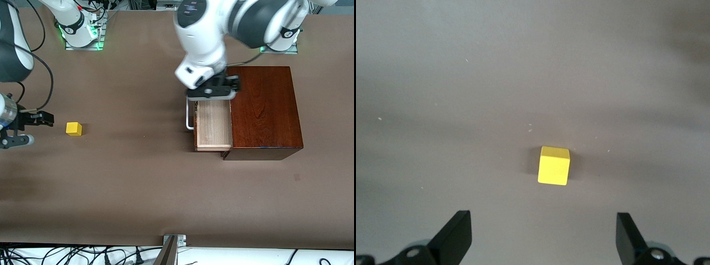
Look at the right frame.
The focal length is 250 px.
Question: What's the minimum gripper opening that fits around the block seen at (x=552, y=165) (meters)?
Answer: About 0.050 m across.

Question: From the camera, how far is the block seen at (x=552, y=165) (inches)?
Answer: 16.2 in, roughly.

